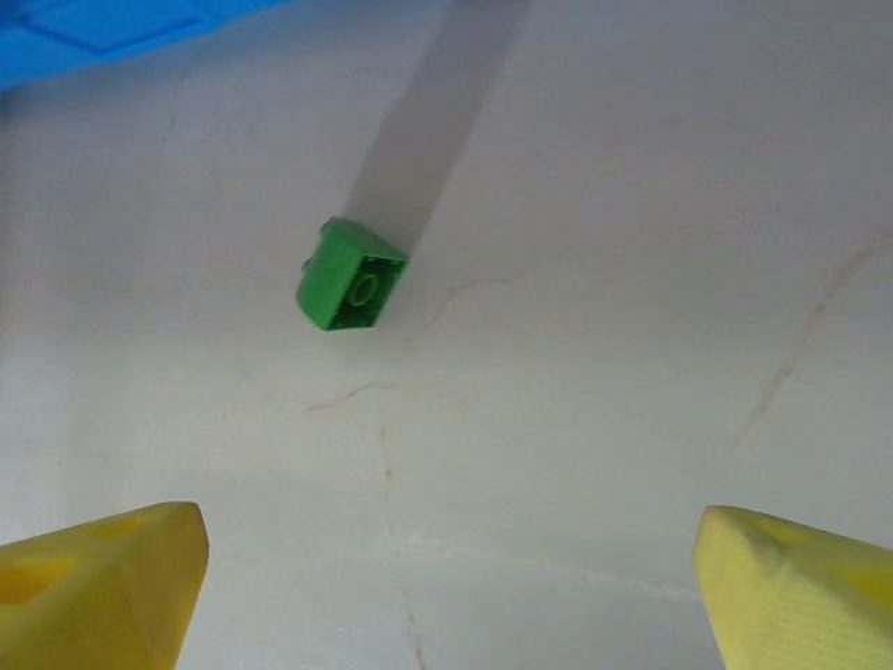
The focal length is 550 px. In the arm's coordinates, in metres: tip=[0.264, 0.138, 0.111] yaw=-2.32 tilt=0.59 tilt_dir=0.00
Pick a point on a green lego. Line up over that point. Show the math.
Green lego: at (352, 272)
Where the gripper would land: (571, 424)
Error right in the picture ≈ -0.067 m
Error up in the picture ≈ 0.050 m
Picture right, in the arm's axes = (cos(yaw), sin(yaw)) = (cos(-2.32), sin(-2.32)) = (-0.681, -0.732)
Picture up, in the arm's axes = (-sin(yaw), cos(yaw)) = (0.732, -0.681)
Move = error right × picture right + error up × picture up = -0.067 × (-0.681, -0.732) + 0.050 × (0.732, -0.681) = (0.082, 0.015) m
Goal = tip + move = (0.264, 0.138) + (0.082, 0.015) = (0.346, 0.153) m
Distance to move = √(0.082² + 0.015²) = 0.083 m
Lined up already (within 0.02 m)? 0.083 ≥ 0.02, so no
